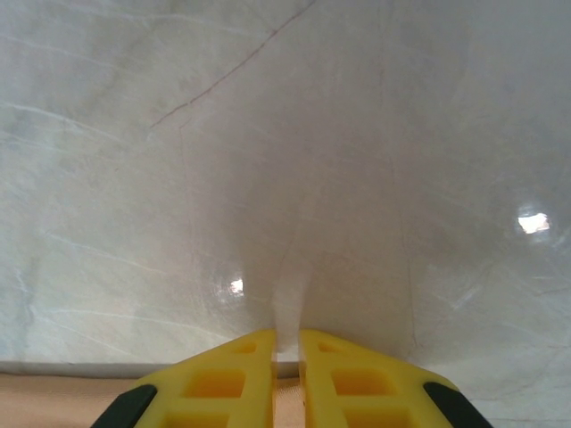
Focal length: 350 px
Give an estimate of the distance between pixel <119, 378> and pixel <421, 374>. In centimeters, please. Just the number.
10.1

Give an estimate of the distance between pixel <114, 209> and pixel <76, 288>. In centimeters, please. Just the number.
3.5

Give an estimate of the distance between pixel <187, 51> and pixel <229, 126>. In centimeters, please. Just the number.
1.5

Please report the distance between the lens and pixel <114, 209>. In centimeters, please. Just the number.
8.3

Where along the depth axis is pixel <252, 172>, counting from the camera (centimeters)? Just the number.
7.1

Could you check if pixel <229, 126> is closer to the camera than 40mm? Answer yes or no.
no

